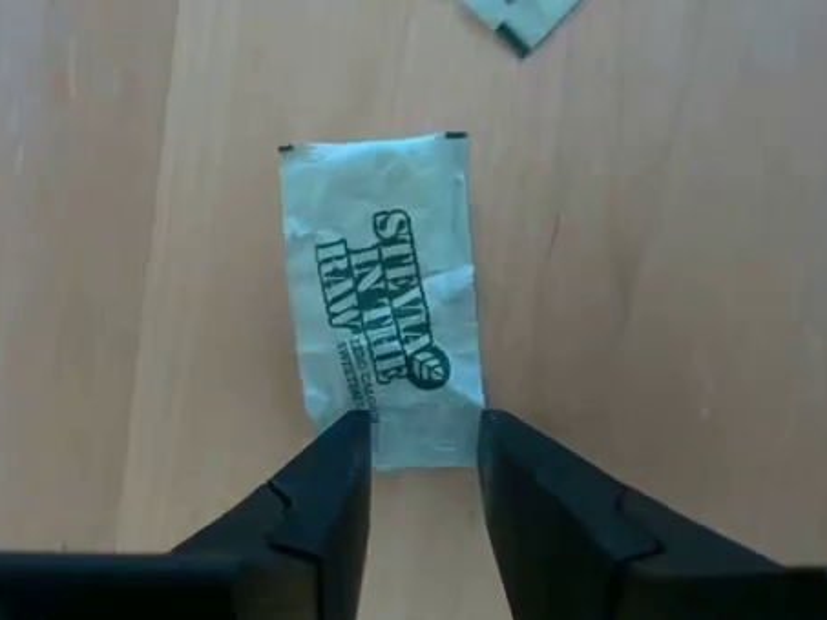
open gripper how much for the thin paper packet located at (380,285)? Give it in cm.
3.5 cm

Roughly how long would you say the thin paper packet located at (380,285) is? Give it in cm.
6.1 cm

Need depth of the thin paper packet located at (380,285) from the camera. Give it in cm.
11.0 cm

